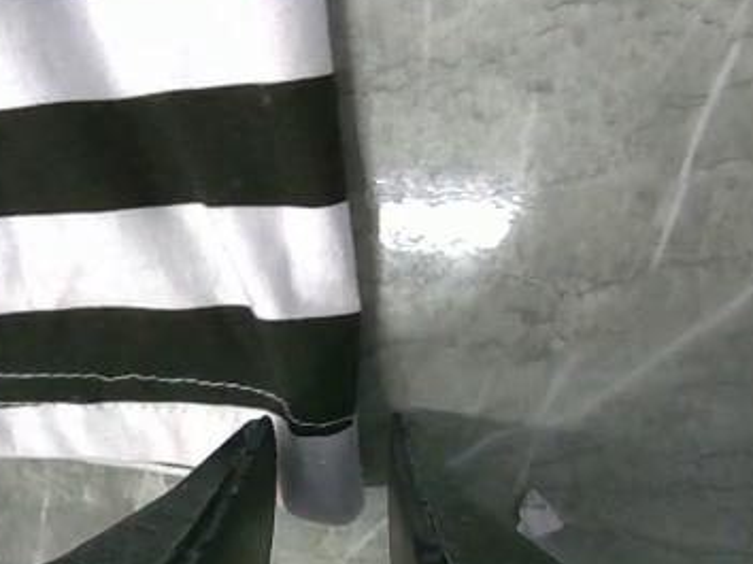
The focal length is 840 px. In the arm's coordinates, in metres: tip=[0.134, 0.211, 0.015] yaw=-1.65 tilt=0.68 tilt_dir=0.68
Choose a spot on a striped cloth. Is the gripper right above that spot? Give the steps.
Striped cloth: pixel (5, 79)
Going straight down, the gripper lands at: (329, 444)
Error right in the image ≈ -0.058 m
Error up in the image ≈ 0.062 m
Image right, in the arm's axes = (cos(yaw), sin(yaw)) = (cos(-1.65), sin(-1.65)) = (-0.079, -0.997)
Image up, in the arm's axes = (-sin(yaw), cos(yaw)) = (0.997, -0.079)
Move = error right × image right + error up × image up = -0.058 × (-0.079, -0.997) + 0.062 × (0.997, -0.079) = (0.066, 0.053) m
Goal = tip + move = (0.134, 0.211) + (0.066, 0.053) = (0.200, 0.264) m
Distance to move = √(0.066² + 0.053²) = 0.085 m
Lined up (within 0.02 m)? 0.085 ≥ 0.02, so no
